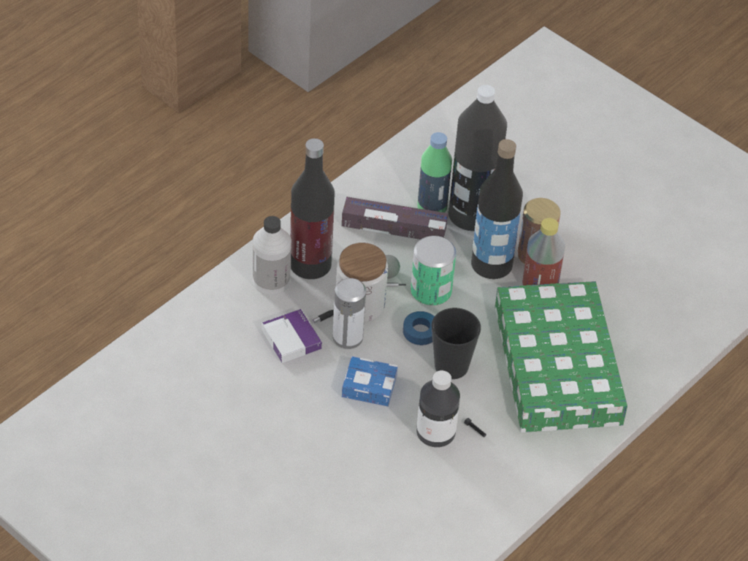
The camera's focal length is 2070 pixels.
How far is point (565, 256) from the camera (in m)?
3.757
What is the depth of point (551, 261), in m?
3.602
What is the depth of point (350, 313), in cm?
351.1
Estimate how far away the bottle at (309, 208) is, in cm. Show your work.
Physical size ≈ 7.5 cm
Opposite edges: (290, 208), (333, 209)
Size in pixels = √((333 - 290)² + (209 - 208)²) = 43 px
Depth = focal length · physical size / size in pixels = 2070 · 7.5 / 43 = 361.0 cm
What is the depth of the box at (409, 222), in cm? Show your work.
Physical size ≈ 19.0 cm
Opposite edges: (343, 211), (446, 228)
Size in pixels = √((446 - 343)² + (228 - 211)²) = 104 px
Depth = focal length · physical size / size in pixels = 2070 · 19.0 / 104 = 378.2 cm
